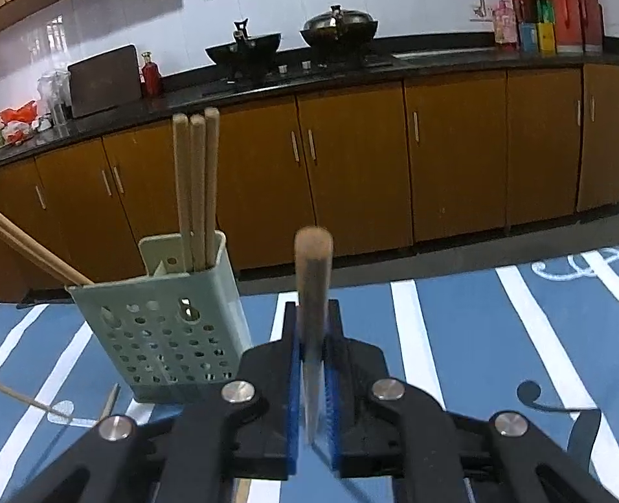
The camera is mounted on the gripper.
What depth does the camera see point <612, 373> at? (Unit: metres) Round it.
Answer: About 0.3 meters from the camera.
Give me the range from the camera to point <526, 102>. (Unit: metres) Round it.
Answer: 1.3 meters.
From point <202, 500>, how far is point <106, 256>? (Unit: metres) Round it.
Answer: About 1.8 meters apart.
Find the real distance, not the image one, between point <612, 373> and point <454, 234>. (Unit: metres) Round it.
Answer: 1.4 meters or so.
